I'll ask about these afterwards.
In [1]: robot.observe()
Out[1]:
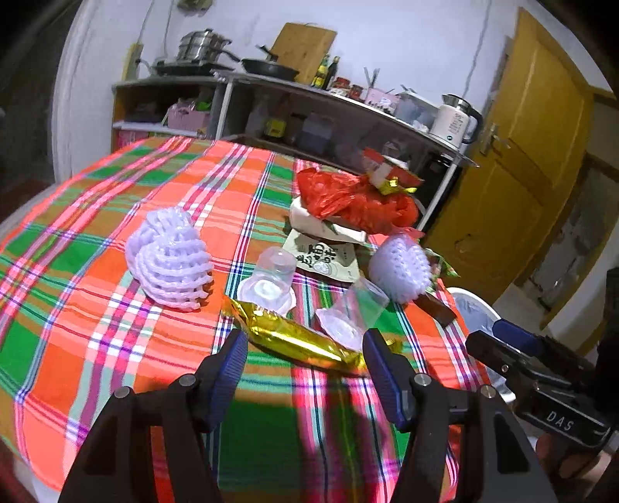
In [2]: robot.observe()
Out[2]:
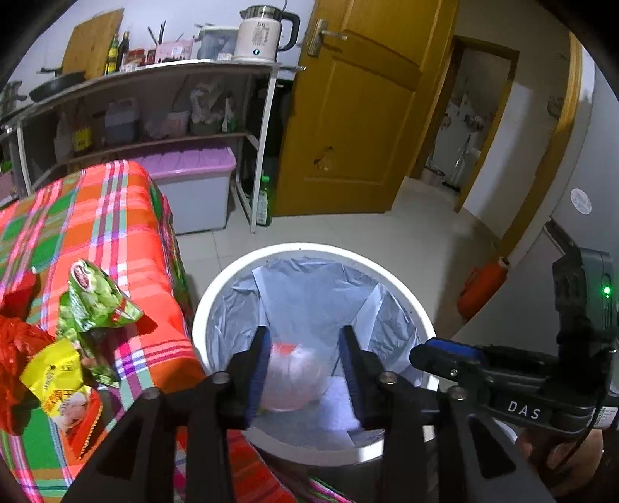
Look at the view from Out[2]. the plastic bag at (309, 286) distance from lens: 314 mm.
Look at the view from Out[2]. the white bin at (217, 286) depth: 220 mm.
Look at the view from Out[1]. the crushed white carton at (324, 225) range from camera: 220 mm.
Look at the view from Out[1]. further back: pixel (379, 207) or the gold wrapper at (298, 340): Pixel (379, 207).
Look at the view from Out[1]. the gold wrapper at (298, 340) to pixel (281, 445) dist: 66 mm.
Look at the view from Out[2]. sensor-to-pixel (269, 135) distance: 984 mm.
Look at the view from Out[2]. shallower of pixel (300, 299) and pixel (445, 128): Pixel (300, 299).
